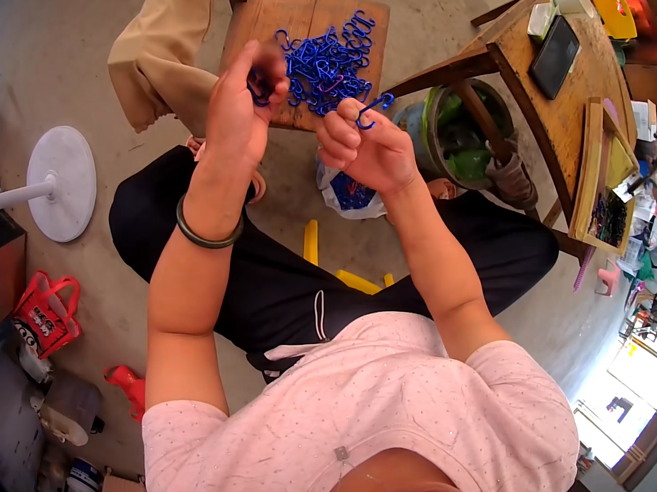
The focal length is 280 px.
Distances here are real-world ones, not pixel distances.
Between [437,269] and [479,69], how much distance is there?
13.93 inches

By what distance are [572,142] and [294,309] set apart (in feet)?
1.972

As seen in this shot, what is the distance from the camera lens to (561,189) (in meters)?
0.395

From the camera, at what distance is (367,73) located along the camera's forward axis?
1.394ft

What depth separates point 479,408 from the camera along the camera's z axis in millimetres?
189

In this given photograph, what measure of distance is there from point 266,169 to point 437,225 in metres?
0.539

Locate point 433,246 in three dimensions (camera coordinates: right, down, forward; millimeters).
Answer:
(133, 1, 333)

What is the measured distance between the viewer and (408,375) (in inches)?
8.73

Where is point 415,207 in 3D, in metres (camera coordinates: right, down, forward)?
(0.106, -0.047, 0.325)

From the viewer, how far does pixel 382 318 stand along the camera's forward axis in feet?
1.301

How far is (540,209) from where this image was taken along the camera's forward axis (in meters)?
1.105

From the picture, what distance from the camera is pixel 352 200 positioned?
2.585 feet

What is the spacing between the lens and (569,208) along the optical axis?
1.307 ft

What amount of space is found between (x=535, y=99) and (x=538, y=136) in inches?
3.12

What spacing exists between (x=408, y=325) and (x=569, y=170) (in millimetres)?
428

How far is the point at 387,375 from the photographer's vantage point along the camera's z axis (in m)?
0.229

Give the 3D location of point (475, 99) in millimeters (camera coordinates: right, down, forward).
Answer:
(294, -297, 444)
